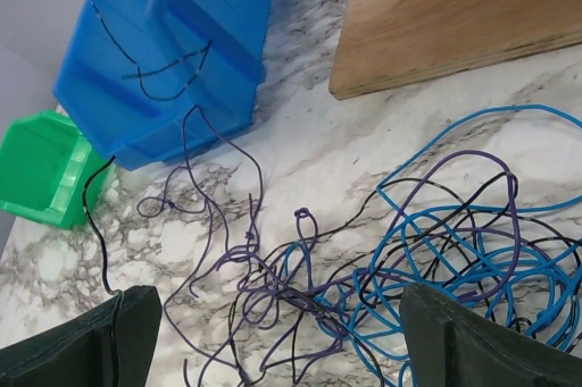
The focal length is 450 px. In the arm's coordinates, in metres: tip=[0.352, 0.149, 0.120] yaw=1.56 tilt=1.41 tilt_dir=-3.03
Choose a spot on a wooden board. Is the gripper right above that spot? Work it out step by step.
Wooden board: at (422, 19)
Where the gripper would land: (415, 355)
Offset right in the picture ≈ 0.045 m
Offset up in the picture ≈ 0.197 m
Picture right, in the arm's axes = (cos(yaw), sin(yaw)) = (cos(1.56), sin(1.56)) = (0.011, 1.000)
Picture up, in the arm's axes = (-sin(yaw), cos(yaw)) = (-1.000, 0.011)
Move = offset right × picture right + offset up × picture up = 0.045 × (0.011, 1.000) + 0.197 × (-1.000, 0.011) = (-0.197, 0.047) m
Goal = tip + move = (0.352, 0.149) + (-0.197, 0.047) = (0.155, 0.196) m
Distance to move = √((-0.197)² + 0.047²) = 0.203 m
Lined up (within 0.02 m)? 0.203 ≥ 0.02, so no
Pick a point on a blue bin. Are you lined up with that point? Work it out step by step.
Blue bin: at (164, 10)
Where the gripper would land: (415, 355)
Offset right in the picture ≈ -0.098 m
Offset up in the picture ≈ 0.230 m
Picture right, in the arm's axes = (cos(yaw), sin(yaw)) = (cos(1.56), sin(1.56)) = (0.011, 1.000)
Picture up, in the arm's axes = (-sin(yaw), cos(yaw)) = (-1.000, 0.011)
Move = offset right × picture right + offset up × picture up = -0.098 × (0.011, 1.000) + 0.230 × (-1.000, 0.011) = (-0.231, -0.095) m
Goal = tip + move = (0.352, 0.149) + (-0.231, -0.095) = (0.121, 0.054) m
Distance to move = √((-0.231)² + (-0.095)²) = 0.250 m
Lined up (within 0.02 m)? 0.250 ≥ 0.02, so no
